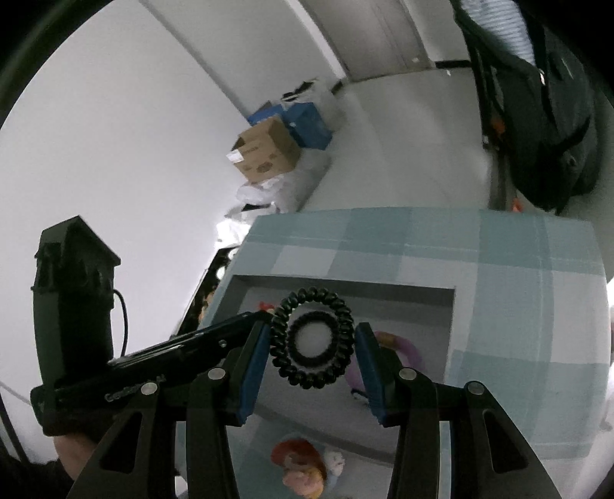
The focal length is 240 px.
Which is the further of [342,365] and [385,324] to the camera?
[385,324]

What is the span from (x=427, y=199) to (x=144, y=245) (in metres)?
1.10

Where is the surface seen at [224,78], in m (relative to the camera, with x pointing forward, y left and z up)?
(0.921, 0.485, 1.026)

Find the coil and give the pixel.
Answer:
[312,296]

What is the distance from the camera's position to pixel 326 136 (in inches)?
48.01

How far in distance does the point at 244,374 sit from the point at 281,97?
59.99 inches

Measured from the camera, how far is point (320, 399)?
169mm

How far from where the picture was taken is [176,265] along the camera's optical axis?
0.92 m

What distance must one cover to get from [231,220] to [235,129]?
505 millimetres

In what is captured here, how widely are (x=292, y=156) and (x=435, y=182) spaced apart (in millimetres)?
628

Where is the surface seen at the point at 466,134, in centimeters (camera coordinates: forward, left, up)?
(79.5, -70.0, 60.5)

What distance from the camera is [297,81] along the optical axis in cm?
136.0

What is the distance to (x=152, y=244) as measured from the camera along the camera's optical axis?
0.82m

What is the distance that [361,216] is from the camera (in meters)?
0.26

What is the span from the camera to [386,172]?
0.91m

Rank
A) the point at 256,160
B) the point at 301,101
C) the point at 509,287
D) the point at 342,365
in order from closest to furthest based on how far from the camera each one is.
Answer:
the point at 342,365 < the point at 509,287 < the point at 256,160 < the point at 301,101

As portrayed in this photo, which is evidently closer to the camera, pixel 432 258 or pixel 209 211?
pixel 432 258

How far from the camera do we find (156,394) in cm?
6.1
